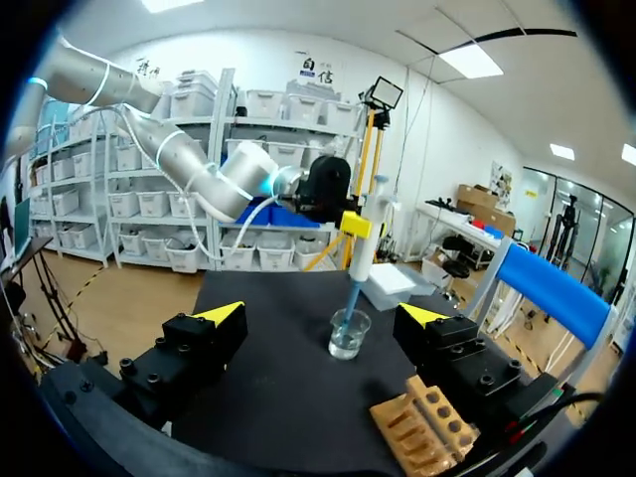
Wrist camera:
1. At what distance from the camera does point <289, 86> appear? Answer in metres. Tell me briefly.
Judging by eye, point <289, 86> is 1.76 metres from the camera.
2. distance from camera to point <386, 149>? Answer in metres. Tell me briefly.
Point <386, 149> lies at roughly 2.29 metres from the camera.
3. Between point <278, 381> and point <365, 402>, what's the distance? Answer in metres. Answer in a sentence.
A string stretched from point <278, 381> to point <365, 402> would measure 0.15 metres.
